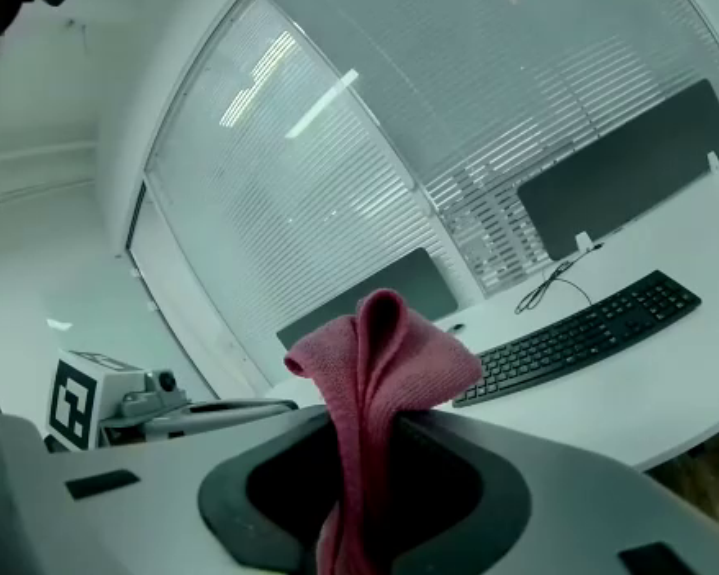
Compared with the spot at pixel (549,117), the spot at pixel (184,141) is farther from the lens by 55.9 cm.
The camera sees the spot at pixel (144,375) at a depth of 16.3 cm.
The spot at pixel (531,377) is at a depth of 33.2 cm.
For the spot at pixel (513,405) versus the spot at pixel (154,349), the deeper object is the spot at pixel (154,349).
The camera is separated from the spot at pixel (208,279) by 127.2 cm.
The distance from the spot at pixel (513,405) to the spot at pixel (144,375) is 46.0 cm.
